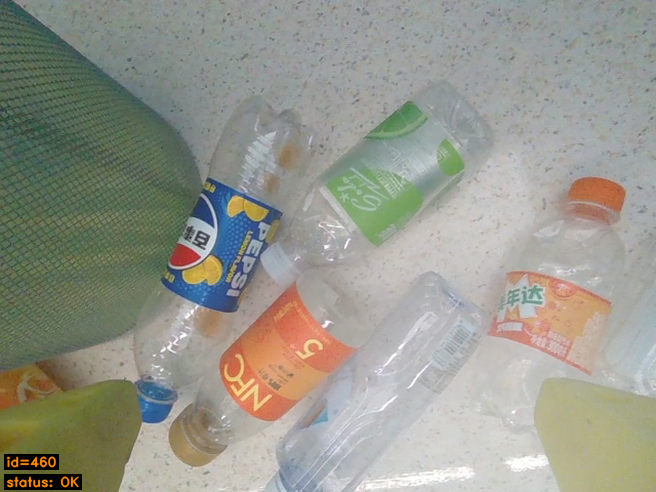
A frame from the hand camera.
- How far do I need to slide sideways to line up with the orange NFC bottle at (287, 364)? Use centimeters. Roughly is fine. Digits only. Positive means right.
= -3
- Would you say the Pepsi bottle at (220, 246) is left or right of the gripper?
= left
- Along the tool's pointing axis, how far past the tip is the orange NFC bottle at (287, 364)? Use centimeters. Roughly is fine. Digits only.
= 11
